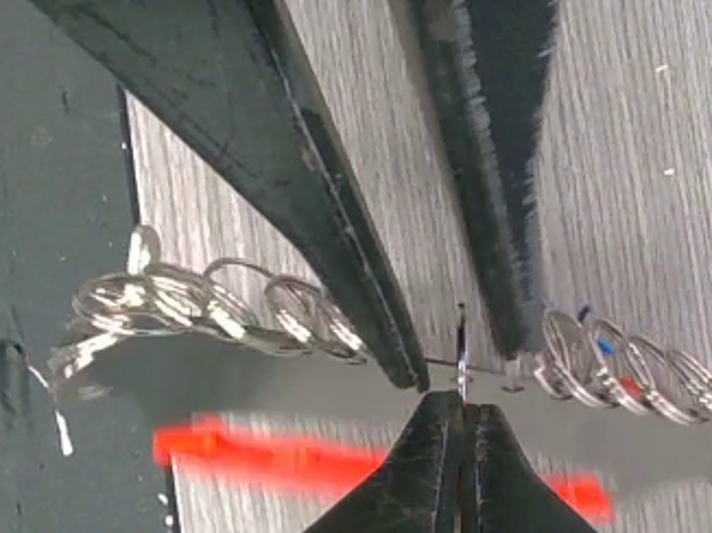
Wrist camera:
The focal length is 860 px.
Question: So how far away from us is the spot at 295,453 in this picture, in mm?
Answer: About 272 millimetres.

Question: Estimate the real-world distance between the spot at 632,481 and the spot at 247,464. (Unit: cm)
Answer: About 12 centimetres.

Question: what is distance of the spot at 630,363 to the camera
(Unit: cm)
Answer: About 27 centimetres.

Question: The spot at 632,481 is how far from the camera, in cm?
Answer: About 27 centimetres.

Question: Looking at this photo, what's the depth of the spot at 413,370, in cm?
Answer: About 14 centimetres.

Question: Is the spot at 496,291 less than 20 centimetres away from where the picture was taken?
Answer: Yes.

